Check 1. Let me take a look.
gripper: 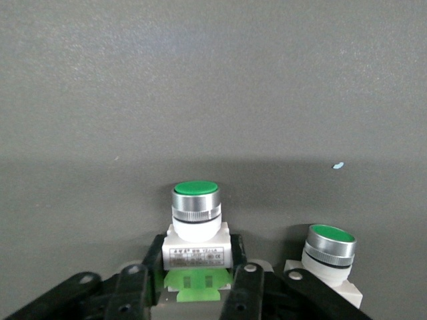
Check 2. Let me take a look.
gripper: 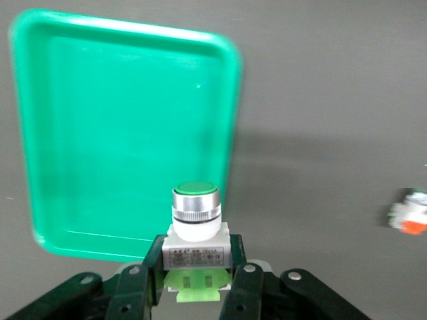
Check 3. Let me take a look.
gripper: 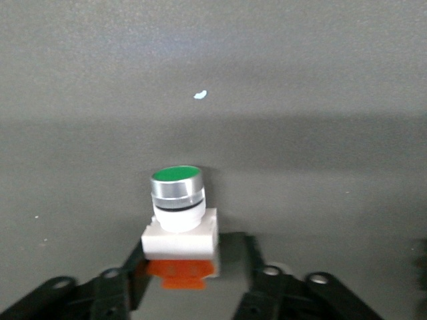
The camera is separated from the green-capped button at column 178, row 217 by 12.8 centimeters.
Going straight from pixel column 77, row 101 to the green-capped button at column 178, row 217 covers 8.4 centimeters.
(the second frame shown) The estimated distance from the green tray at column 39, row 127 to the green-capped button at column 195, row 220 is 30.7 centimeters.
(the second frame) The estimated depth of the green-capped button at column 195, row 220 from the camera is 13.9 centimeters.
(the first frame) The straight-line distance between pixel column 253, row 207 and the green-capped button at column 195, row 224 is 4.4 centimeters.
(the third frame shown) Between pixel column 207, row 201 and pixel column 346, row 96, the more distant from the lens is pixel column 207, row 201.
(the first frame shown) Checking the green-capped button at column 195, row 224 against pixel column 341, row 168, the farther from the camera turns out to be pixel column 341, row 168.
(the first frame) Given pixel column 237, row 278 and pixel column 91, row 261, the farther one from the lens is pixel column 91, row 261.
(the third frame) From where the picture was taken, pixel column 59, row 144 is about 14.9 centimeters away.
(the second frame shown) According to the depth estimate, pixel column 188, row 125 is 35.4 centimeters from the camera.
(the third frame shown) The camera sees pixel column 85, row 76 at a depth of 13.6 centimeters.
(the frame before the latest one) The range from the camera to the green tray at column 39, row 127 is 33.7 centimeters.
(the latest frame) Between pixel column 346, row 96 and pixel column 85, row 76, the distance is 13.5 centimeters.
